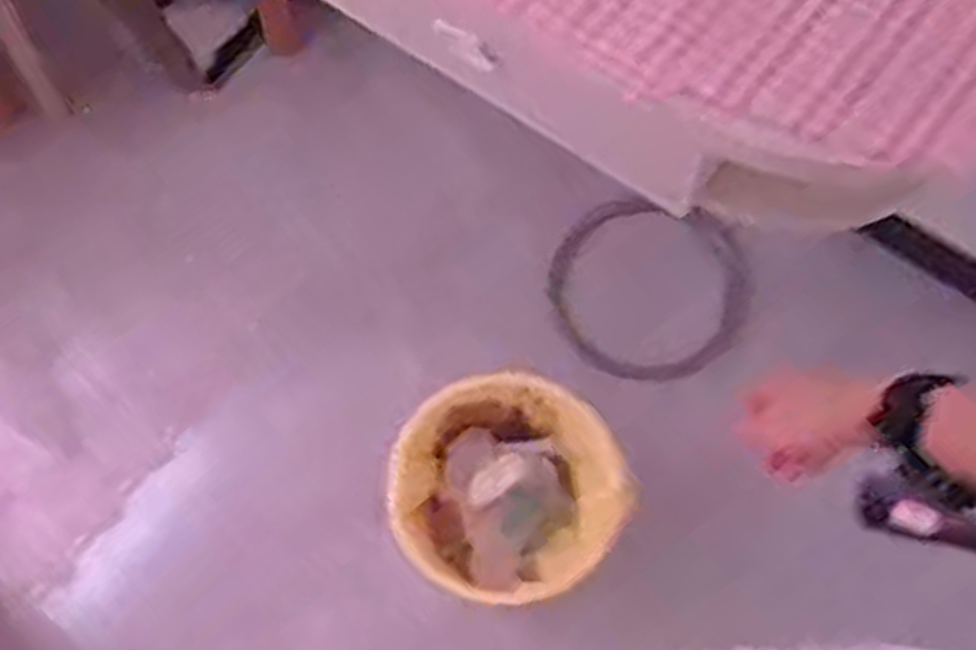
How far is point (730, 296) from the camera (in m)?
1.726
